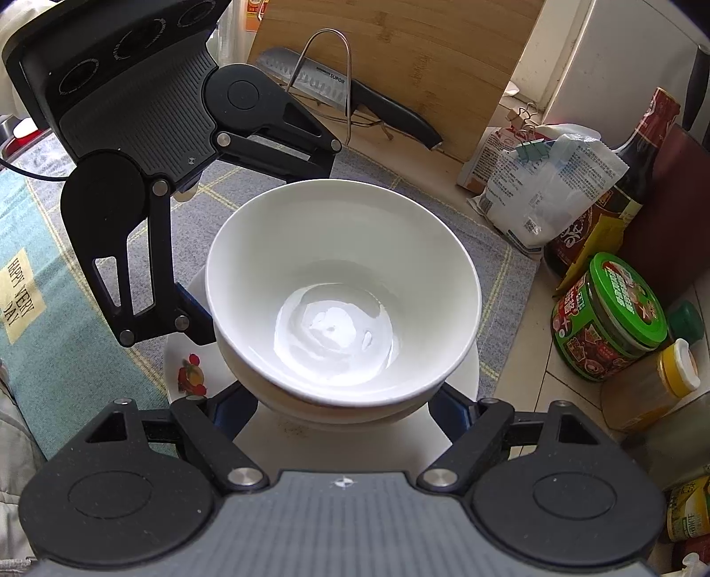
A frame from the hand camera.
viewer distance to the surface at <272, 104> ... 0.150m.
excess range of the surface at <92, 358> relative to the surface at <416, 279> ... 0.046m.
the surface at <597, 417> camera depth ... 0.225m.
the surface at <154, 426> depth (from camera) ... 0.086m.
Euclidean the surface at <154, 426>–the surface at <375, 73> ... 0.399m.
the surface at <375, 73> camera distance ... 0.318m.
